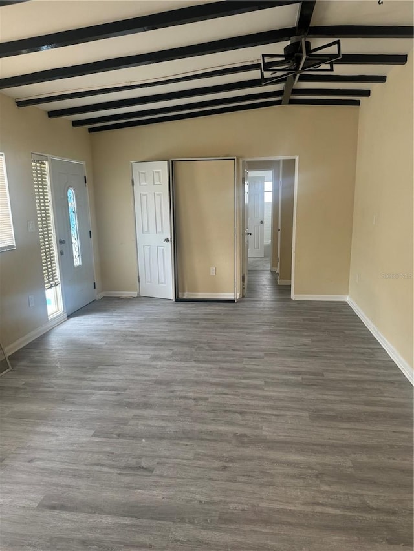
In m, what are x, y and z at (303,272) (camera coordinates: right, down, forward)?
(1.47, -0.04, 5.28)

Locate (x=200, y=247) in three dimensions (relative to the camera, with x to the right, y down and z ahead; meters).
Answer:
(-0.10, -0.45, 5.40)

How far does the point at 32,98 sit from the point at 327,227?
4094 millimetres

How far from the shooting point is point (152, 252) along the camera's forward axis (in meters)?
5.50

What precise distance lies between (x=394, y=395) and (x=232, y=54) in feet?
10.8

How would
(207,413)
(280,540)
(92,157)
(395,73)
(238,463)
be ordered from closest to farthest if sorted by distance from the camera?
(280,540) < (238,463) < (207,413) < (395,73) < (92,157)

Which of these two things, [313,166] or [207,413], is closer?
[207,413]

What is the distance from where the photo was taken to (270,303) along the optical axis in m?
5.19

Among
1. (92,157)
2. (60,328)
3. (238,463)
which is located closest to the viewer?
(238,463)

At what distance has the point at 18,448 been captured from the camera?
7.47 feet

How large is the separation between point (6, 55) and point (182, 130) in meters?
2.85

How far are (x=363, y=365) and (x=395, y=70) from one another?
2.96 metres

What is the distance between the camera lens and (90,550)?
1.61m

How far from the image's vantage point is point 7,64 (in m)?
2.91

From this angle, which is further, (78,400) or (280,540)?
(78,400)

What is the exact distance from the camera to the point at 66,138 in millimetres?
4719

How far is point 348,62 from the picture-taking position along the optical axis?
3.23 metres

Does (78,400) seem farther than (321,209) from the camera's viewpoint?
No

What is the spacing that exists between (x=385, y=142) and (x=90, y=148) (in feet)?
13.5

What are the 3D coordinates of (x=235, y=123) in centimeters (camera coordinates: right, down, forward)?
(41, -222, 502)

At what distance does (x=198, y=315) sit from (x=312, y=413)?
2436 mm

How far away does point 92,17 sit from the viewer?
2311 millimetres

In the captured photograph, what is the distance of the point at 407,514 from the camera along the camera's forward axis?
5.68ft
